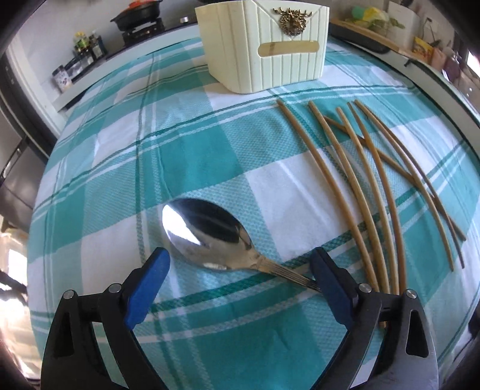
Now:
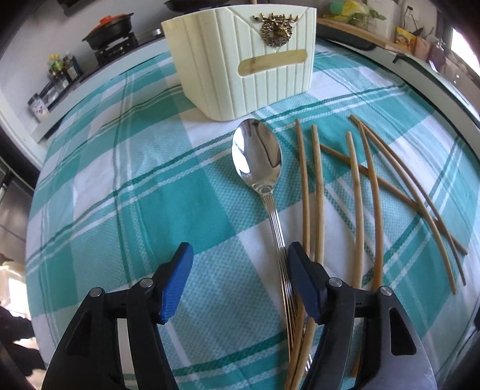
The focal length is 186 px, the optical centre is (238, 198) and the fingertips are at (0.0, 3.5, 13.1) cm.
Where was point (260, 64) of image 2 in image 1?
[277, 49]
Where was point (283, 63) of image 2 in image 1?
[297, 50]
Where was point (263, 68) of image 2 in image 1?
[279, 53]
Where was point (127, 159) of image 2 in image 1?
[152, 117]
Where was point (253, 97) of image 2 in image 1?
[269, 76]
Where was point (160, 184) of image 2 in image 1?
[182, 134]
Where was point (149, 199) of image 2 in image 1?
[170, 145]
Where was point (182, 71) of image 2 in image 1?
[210, 50]
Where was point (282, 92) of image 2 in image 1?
[295, 76]
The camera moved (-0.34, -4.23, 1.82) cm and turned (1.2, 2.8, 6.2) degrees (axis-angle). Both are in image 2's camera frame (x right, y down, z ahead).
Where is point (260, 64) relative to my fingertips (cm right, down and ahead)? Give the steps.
In image 1: (277, 49)
Lens distortion: too large to triangulate
Depth by eye ≈ 14.9 cm
Right of the camera ≈ 2.2 cm
Down from the camera ≈ -13.4 cm
From the fingertips = (right, down, depth) − fingertips = (2.2, -13.4, 14.9) − (0.0, 3.5, 13.1) = (2.2, -16.9, 1.8) cm
Between the fingers? no
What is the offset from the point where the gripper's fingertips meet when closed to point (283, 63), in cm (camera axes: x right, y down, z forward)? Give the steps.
In image 1: (297, 50)
Lens distortion: too large to triangulate
Depth by eye ≈ 16.0 cm
Right of the camera ≈ 5.0 cm
Down from the camera ≈ -14.9 cm
From the fingertips = (right, down, depth) − fingertips = (5.0, -14.9, 16.0) − (0.0, 3.5, 13.1) = (5.0, -18.4, 2.9) cm
Between the fingers? no
